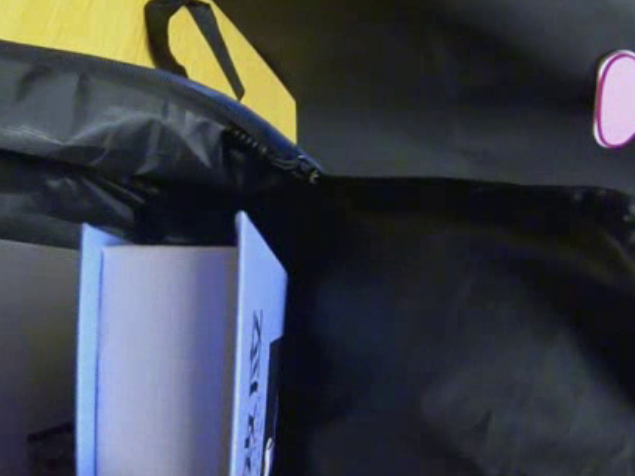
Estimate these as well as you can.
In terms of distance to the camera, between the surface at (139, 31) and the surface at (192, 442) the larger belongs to the surface at (139, 31).
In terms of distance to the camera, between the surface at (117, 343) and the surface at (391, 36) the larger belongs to the surface at (391, 36).
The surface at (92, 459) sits 8.3 centimeters from the camera.
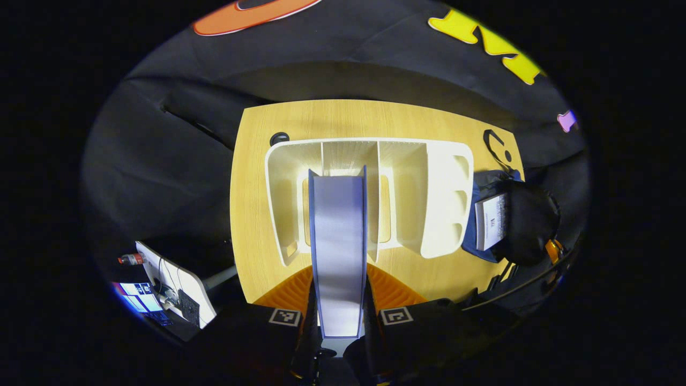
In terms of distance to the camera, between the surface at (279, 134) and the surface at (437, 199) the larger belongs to the surface at (279, 134).
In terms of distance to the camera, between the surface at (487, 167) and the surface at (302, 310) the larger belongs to the surface at (487, 167).
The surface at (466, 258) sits 40.6 centimeters from the camera.
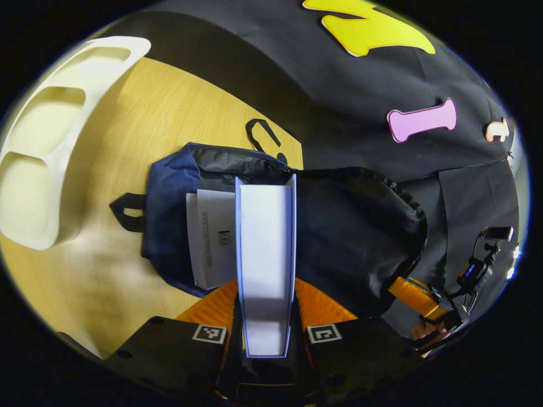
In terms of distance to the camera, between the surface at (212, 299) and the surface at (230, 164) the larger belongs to the surface at (230, 164).
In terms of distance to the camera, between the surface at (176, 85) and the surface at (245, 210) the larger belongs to the surface at (176, 85).
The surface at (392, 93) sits 30.2 centimeters from the camera.
